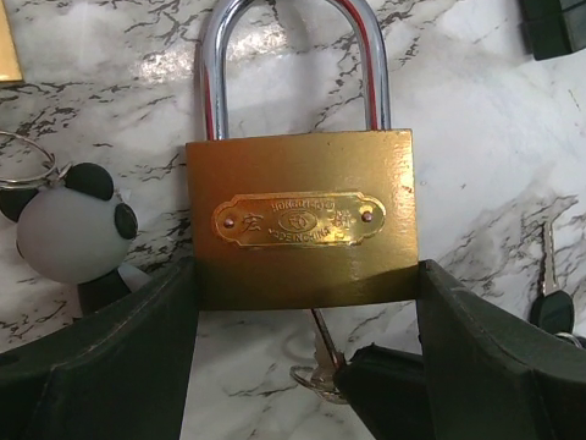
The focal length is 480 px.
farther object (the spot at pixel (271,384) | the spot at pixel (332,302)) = spot at pixel (271,384)
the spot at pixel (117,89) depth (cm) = 14
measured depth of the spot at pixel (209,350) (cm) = 17
